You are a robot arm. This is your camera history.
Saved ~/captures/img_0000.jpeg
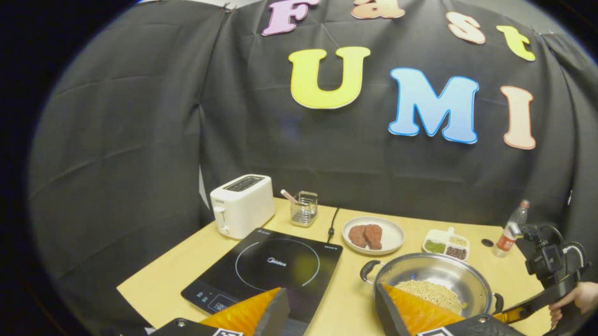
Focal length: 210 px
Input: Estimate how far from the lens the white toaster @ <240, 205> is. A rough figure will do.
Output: 59cm
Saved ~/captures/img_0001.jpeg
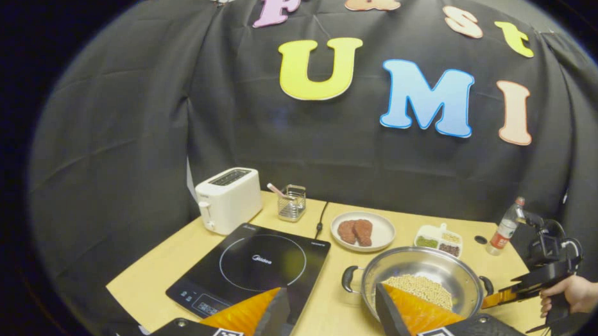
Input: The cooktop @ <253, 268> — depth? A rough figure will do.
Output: 41cm
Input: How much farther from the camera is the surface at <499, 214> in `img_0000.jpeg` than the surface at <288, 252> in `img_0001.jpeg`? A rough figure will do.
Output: 9cm
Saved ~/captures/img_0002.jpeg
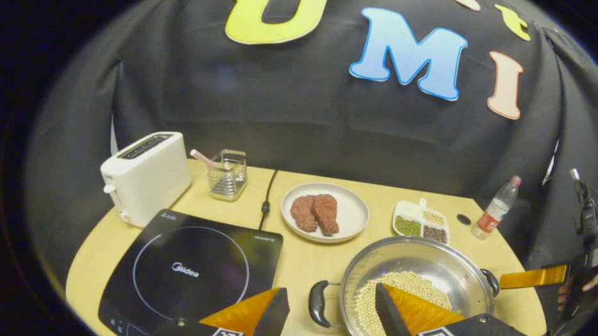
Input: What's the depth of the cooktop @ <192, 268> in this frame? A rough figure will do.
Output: 26cm
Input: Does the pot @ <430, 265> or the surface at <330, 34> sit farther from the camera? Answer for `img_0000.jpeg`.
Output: the surface at <330, 34>
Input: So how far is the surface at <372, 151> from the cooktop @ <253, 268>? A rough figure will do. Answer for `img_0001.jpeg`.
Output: 62cm
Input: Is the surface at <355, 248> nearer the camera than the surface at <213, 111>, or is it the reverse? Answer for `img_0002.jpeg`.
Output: the surface at <355, 248>
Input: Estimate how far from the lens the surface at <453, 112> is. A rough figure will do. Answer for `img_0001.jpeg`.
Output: 59cm
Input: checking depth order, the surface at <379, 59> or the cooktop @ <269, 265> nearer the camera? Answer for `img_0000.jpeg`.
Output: the cooktop @ <269, 265>
